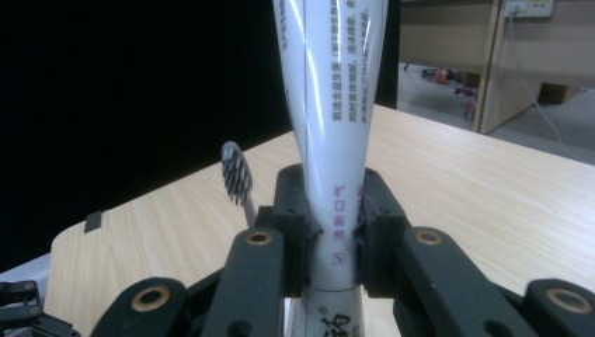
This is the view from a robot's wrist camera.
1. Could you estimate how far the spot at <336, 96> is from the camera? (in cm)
8.0
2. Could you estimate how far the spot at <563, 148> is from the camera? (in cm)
151.4
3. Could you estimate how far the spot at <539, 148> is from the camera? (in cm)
154.4
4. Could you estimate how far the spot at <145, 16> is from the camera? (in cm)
51.6
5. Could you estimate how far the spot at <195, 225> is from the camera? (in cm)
39.4
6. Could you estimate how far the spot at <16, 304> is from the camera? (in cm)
23.6
